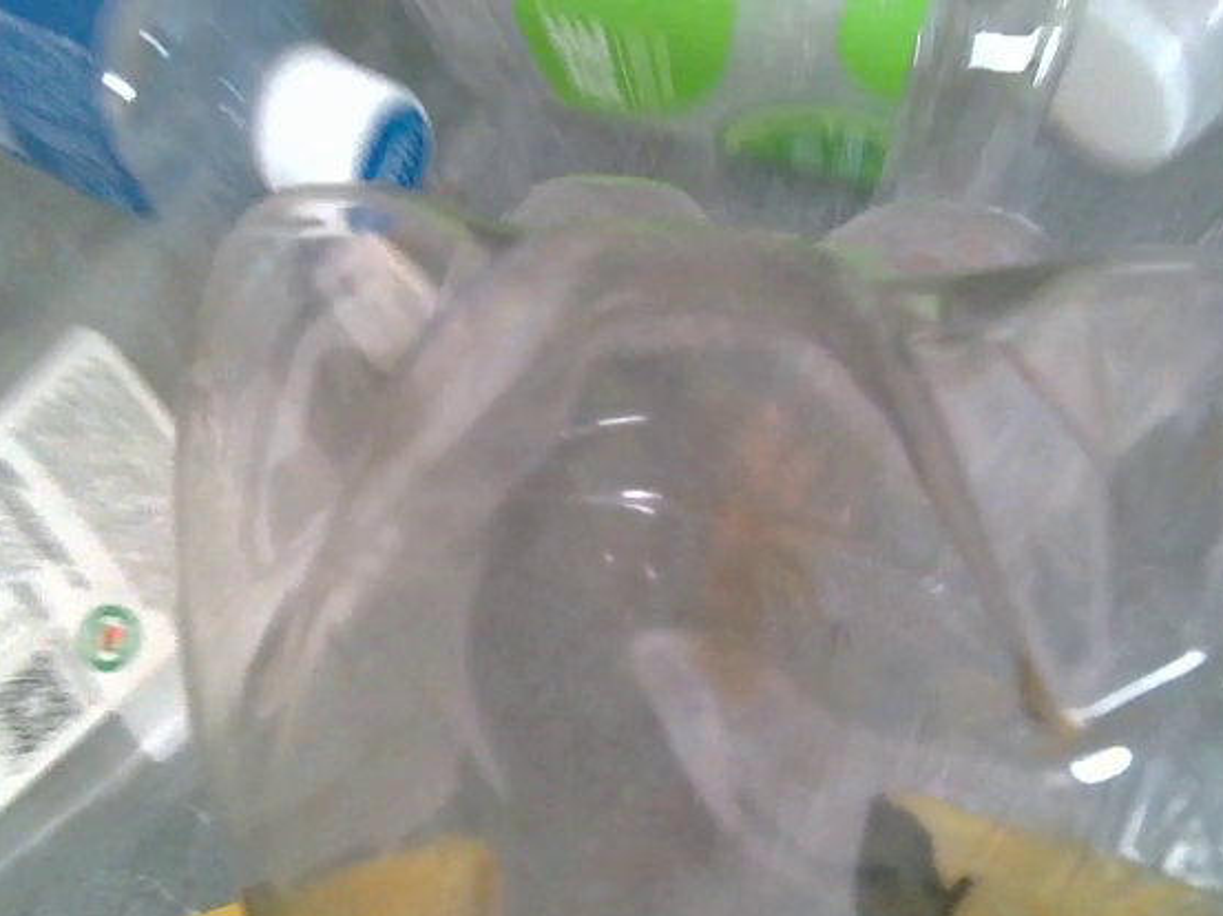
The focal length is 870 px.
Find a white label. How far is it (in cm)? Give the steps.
Pixel: (67, 465)
Edge pixels: (69, 335), (69, 748)
Apparent size = 748 - 335 = 413 px
Physical size ~ 7.8 cm
Distance = focal length * physical size / apparent size = 870 * 7.8 / 413 = 16.4 cm
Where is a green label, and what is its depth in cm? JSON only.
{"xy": [622, 56], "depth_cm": 15.8}
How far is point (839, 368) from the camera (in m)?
0.191
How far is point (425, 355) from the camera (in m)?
0.181
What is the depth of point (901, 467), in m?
0.187
